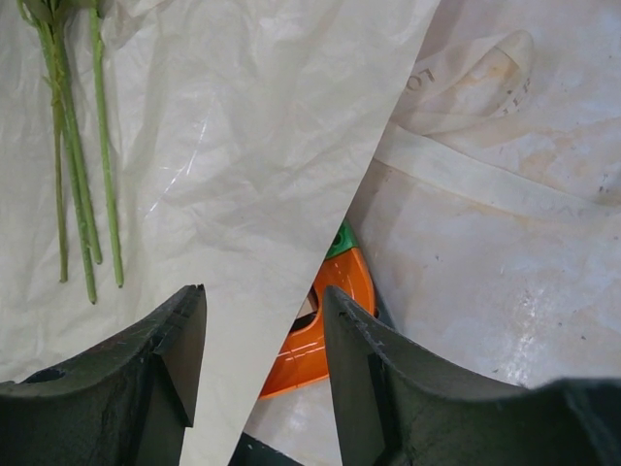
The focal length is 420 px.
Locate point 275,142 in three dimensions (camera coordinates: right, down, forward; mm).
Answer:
(-22, -54, 251)

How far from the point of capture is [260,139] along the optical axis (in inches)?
10.01

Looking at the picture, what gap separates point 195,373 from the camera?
0.410 feet

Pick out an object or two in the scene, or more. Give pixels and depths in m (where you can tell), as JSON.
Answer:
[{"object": "orange ring", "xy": [356, 281]}, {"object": "cream ribbon", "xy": [462, 175], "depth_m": 0.258}]

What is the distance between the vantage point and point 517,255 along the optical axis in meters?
0.249

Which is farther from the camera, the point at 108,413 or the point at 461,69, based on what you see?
the point at 461,69

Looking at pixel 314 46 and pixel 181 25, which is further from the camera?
pixel 181 25

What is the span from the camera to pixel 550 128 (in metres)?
0.249

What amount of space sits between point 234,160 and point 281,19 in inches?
3.53

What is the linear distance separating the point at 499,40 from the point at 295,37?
12.0 cm

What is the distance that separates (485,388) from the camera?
66mm

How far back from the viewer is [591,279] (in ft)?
0.787

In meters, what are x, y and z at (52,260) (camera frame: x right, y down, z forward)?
(-0.212, 0.023, 0.325)

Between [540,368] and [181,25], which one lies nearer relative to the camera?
[540,368]

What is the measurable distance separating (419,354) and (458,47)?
0.232m

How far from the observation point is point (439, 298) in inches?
10.13

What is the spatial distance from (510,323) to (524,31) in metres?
0.169

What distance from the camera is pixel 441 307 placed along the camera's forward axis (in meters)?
0.257
